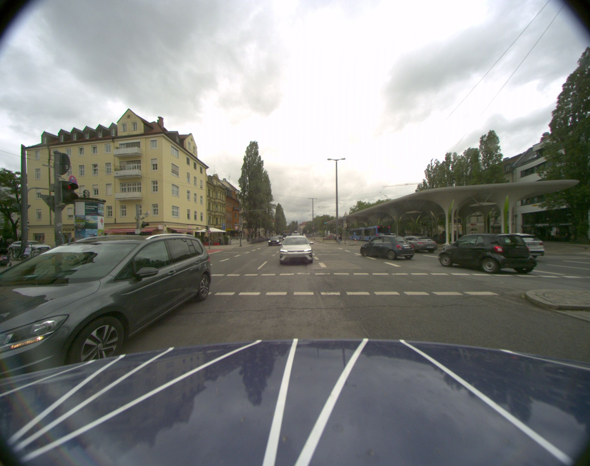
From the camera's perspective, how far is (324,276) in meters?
8.24

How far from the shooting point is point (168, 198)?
33434mm

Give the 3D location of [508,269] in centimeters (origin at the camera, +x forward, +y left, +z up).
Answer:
(735, -753, -122)

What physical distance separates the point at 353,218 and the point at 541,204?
118 feet

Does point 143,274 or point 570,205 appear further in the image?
point 570,205

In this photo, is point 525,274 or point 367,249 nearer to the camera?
point 525,274

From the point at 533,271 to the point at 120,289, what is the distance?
1455 centimetres

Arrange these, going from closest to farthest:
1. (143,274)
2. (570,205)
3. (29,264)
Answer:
1. (143,274)
2. (29,264)
3. (570,205)

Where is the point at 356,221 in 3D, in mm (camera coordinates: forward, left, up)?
(64185, -18671, 4392)

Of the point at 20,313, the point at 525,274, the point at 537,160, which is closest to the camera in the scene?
the point at 20,313

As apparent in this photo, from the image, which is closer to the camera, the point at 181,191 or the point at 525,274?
the point at 525,274

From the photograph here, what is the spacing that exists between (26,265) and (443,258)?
81.2 feet

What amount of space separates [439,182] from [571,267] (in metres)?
78.5

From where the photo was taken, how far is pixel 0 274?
9745mm

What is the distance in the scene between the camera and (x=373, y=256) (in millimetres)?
13649

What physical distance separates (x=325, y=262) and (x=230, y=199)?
194 ft

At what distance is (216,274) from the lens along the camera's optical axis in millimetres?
9307

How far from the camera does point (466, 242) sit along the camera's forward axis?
8.89 metres

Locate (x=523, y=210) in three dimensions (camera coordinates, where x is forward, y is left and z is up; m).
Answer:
(45.34, -49.69, 5.35)

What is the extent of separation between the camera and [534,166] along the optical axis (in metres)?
42.3

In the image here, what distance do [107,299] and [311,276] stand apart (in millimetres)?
6507

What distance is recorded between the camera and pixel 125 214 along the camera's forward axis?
111 feet

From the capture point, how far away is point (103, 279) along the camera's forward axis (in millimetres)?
3583
